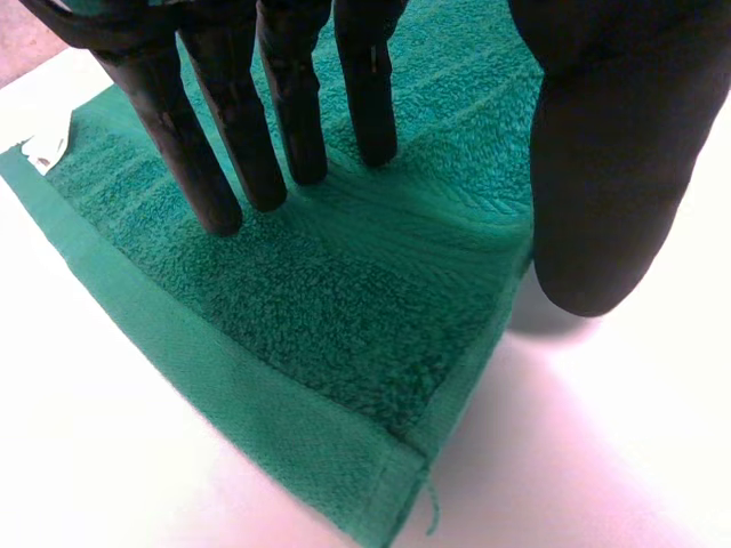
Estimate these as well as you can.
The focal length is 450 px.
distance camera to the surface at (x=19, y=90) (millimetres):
498
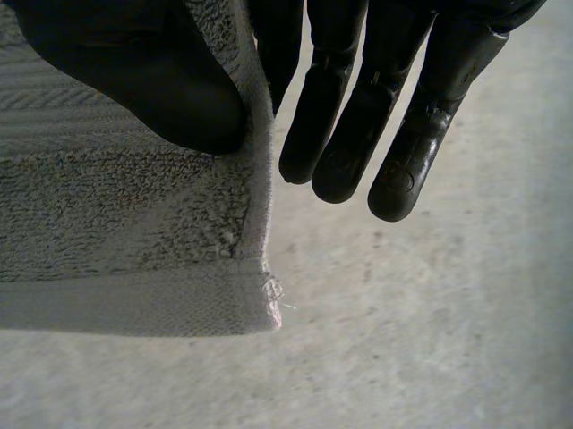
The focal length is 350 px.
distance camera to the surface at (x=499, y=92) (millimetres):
807
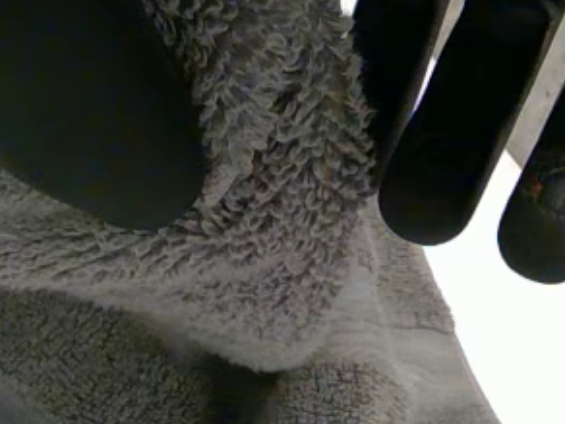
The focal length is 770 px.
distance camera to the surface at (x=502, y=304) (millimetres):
445
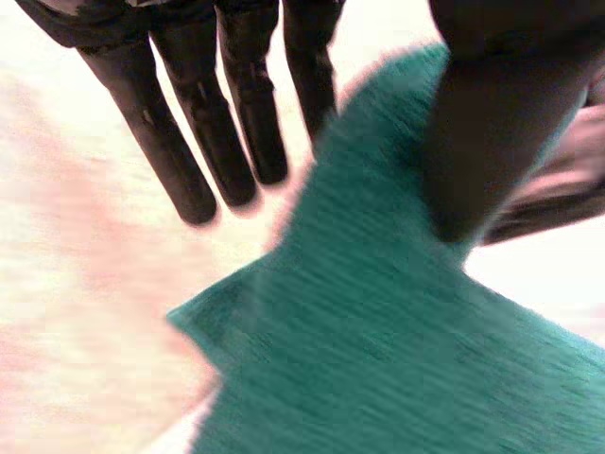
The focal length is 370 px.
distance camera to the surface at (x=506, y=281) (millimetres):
442
